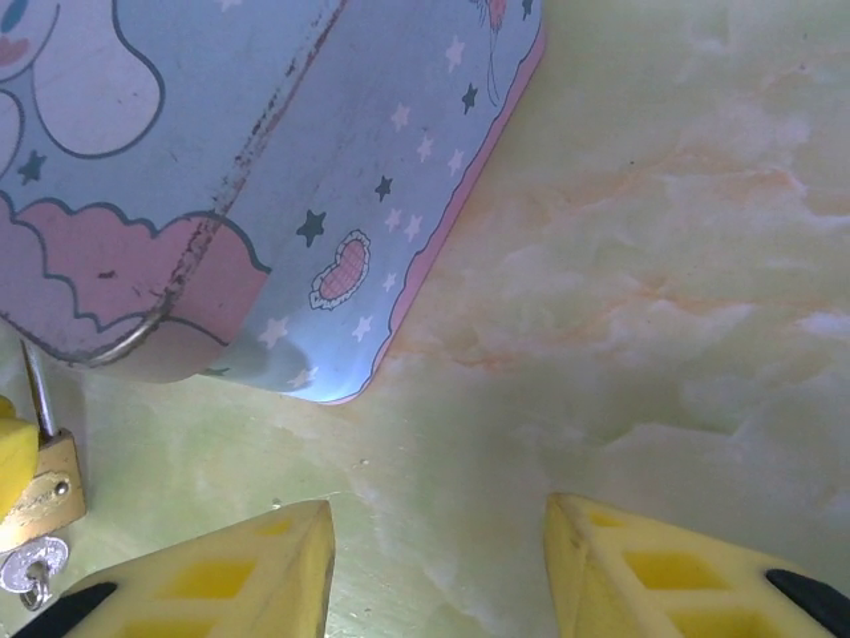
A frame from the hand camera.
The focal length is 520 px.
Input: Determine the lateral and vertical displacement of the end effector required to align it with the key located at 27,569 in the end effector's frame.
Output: left 118 millimeters, down 56 millimeters
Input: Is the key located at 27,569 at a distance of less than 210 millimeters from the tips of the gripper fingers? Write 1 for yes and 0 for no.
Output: 1
